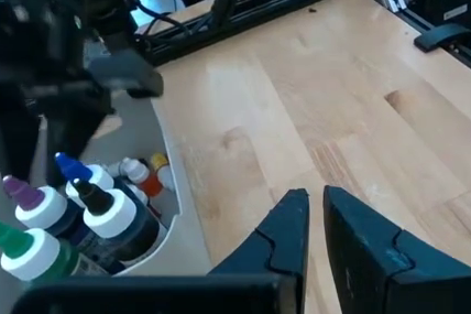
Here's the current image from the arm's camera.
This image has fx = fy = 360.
If we only count the gripper's forward direction, how far is the white cap located at x=30, y=266 from the fingertips? -> About 6.6 cm along the axis.
Operator question: is the white cap located at x=30, y=266 to the gripper's left in this view? -> yes
In the wrist camera's image, what's the vertical gap between the tiny bottle located at x=118, y=218 and the gripper's pointing direction? -> Roughly 6.3 cm down.
is the gripper right of the tiny bottle located at x=118, y=218 -> yes
